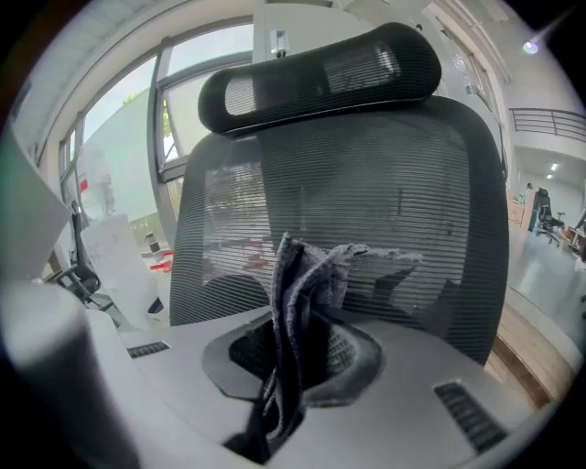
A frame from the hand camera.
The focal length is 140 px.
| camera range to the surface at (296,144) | 0.171 m |
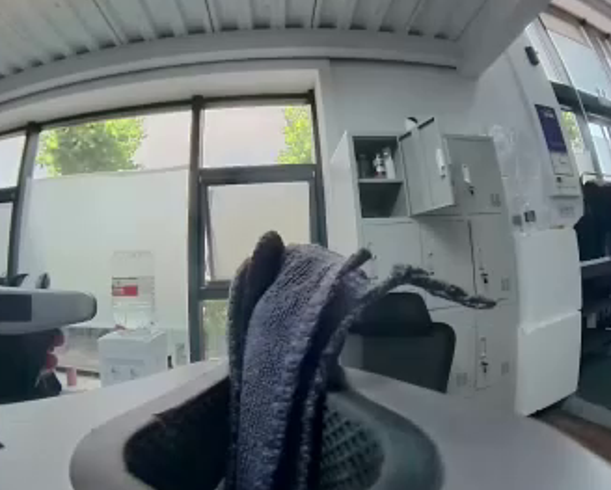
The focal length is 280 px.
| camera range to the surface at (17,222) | 1.731 m |
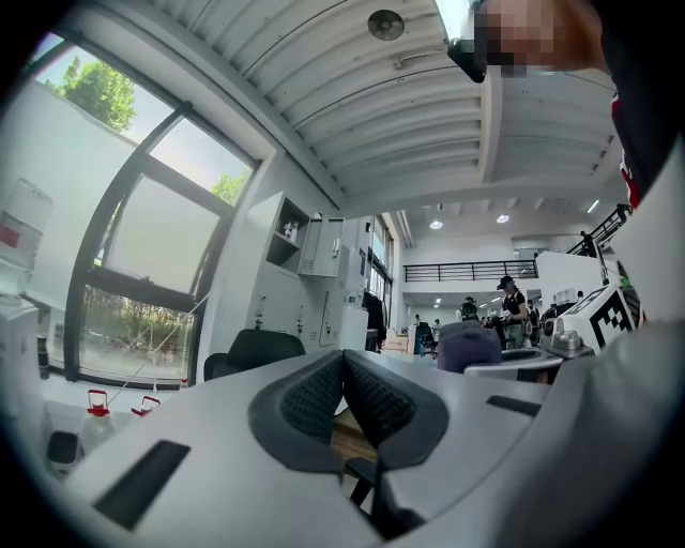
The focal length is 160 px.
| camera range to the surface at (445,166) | 1.626 m |
